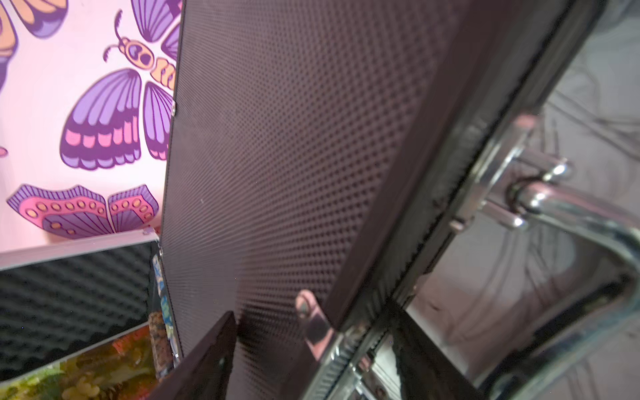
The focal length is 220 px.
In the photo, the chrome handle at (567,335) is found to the right of the gripper.
